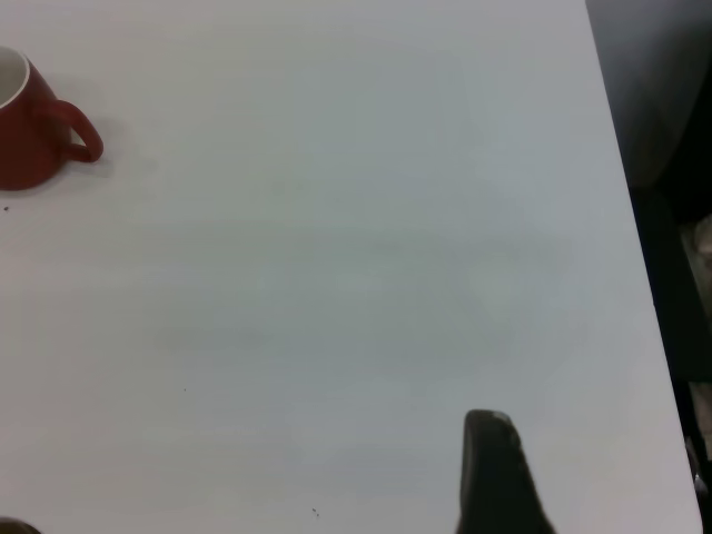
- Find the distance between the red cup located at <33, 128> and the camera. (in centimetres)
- Roughly 52.0 cm.
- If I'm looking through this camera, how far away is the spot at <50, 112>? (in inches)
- I'd estimate 20.4 in.
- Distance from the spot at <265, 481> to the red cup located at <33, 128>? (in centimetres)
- It comes to 31.7 cm.
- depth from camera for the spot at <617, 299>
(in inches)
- Depth: 20.6 in.
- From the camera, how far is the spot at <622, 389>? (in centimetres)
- That's 48.8 cm.
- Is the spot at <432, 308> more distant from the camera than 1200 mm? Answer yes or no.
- no
